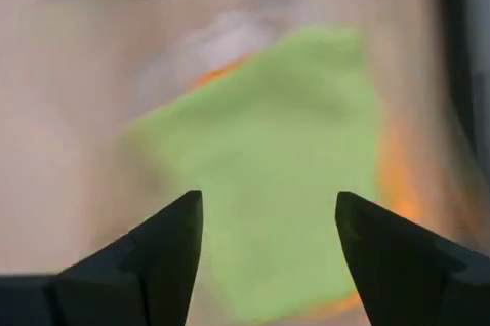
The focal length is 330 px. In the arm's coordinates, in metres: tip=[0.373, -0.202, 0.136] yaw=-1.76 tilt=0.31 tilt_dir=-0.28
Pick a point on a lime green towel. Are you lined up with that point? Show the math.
Lime green towel: at (264, 139)
Going straight down, the gripper lands at: (252, 170)
Gap right in the picture ≈ 0.009 m
Gap up in the picture ≈ 0.023 m
Picture right, in the arm's axes = (cos(yaw), sin(yaw)) = (cos(-1.76), sin(-1.76)) = (-0.188, -0.982)
Picture up, in the arm's axes = (-sin(yaw), cos(yaw)) = (0.982, -0.188)
Move = gap right * picture right + gap up * picture up = 0.009 * (-0.188, -0.982) + 0.023 * (0.982, -0.188) = (0.021, -0.013) m
Goal = tip + move = (0.373, -0.202) + (0.021, -0.013) = (0.394, -0.215) m
Distance to move = sqrt(0.021^2 + (-0.013)^2) = 0.025 m
Lined up (within 0.02 m)? 0.025 >= 0.02, so no
